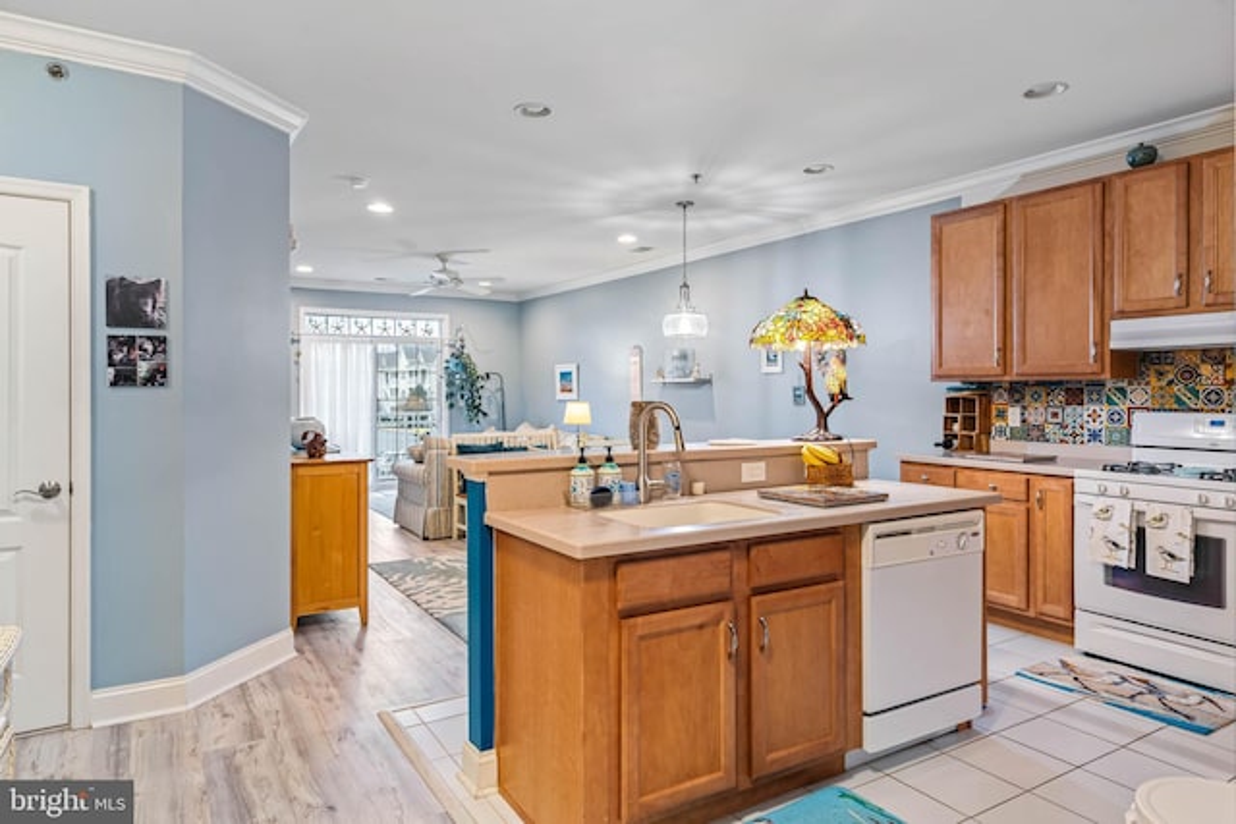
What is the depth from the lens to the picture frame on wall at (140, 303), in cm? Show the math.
Edges: (105, 302), (168, 302)
Actual size parallel to the image plane ≈ 25.2 cm
Apparent size = 168 - 105 = 63 px
Focal length ≈ 750 px
Distance = focal length · actual size / apparent size = 750 · 25.2 / 63 = 300.0 cm
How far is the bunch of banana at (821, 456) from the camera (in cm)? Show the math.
Edges: (801, 454), (841, 456)
Actual size parallel to the image plane ≈ 16.0 cm
Apparent size = √((841 - 801)² + (456 - 454)²) = 40 px
Distance = focal length · actual size / apparent size = 750 · 16.0 / 40 = 300.0 cm
